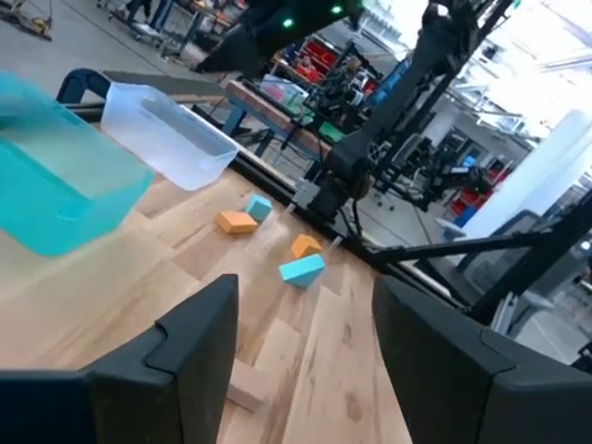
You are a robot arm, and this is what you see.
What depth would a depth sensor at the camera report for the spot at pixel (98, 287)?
319 mm

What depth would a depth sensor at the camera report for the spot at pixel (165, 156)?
551 mm

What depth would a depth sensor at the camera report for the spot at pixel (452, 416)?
69 mm

